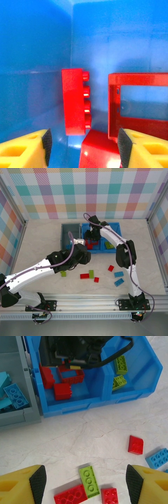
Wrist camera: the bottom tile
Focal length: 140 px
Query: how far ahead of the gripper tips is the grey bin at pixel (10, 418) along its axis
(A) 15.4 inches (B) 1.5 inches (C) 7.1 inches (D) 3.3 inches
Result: (C)
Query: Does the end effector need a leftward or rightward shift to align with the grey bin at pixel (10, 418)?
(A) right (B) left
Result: (B)
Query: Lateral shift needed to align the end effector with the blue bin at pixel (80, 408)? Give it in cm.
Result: 1.2 centimeters to the left
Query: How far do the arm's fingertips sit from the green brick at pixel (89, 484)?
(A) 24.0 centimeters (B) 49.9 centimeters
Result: (A)
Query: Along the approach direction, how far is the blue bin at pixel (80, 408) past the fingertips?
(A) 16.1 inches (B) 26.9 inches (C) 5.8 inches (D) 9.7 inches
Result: (D)
